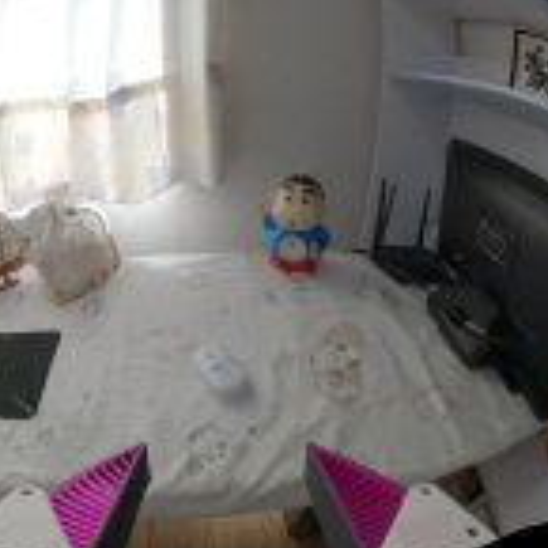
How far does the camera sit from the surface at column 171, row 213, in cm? 99.4
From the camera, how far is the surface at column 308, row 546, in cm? 90.0
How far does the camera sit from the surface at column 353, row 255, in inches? 35.5
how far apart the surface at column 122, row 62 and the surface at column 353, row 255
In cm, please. 81.1
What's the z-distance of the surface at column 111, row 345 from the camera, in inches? 20.0
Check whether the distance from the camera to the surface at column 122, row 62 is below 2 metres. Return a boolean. True
